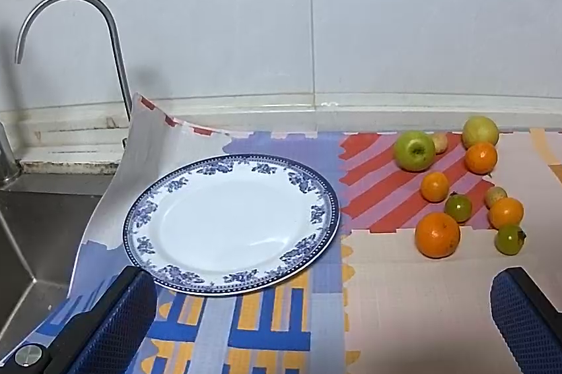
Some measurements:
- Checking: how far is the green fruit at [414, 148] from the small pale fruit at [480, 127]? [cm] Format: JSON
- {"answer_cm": 10.5}
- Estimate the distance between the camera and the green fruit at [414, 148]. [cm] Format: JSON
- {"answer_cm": 45.8}
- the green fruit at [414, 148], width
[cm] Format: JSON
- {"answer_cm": 4.8}
